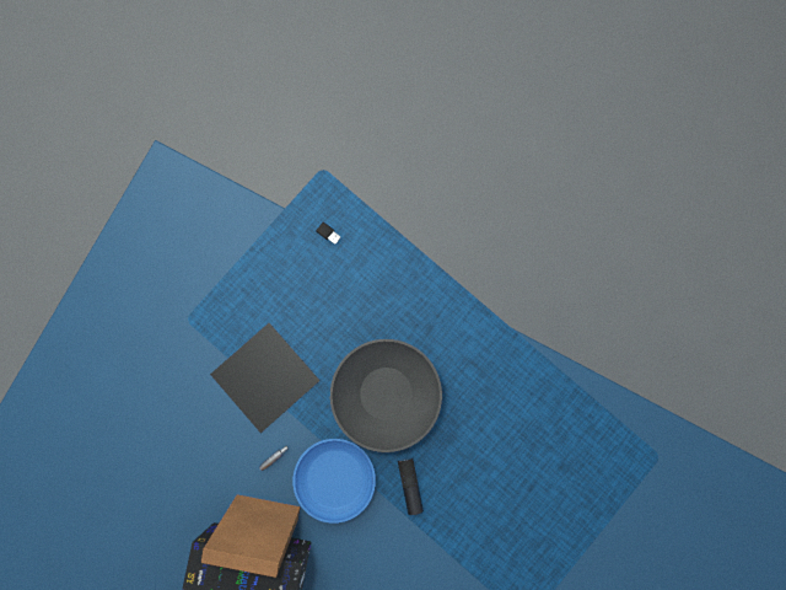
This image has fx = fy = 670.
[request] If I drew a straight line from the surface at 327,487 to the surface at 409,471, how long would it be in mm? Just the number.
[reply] 112
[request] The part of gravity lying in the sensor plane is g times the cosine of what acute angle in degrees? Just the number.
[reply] 84
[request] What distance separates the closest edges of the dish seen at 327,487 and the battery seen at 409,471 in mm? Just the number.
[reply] 32
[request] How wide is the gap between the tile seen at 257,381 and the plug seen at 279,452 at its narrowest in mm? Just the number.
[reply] 32
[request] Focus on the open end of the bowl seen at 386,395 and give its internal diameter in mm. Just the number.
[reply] 138
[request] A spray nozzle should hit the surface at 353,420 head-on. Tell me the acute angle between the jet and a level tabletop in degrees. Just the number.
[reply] 43
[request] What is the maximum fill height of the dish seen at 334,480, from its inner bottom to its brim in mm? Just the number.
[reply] 16
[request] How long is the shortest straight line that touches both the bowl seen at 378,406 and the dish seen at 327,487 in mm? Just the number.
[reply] 16
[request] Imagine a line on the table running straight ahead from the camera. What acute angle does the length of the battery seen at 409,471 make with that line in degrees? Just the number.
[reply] 16
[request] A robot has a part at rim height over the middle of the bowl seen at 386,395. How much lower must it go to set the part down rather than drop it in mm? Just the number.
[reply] 40
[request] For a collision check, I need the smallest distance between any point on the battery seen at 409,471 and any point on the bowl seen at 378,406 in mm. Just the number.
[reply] 25
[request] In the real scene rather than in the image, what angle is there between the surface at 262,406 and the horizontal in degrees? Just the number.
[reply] 0
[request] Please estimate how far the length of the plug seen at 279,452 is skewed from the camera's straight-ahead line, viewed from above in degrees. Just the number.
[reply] 46
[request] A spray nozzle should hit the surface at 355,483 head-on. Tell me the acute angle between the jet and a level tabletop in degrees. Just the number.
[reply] 89
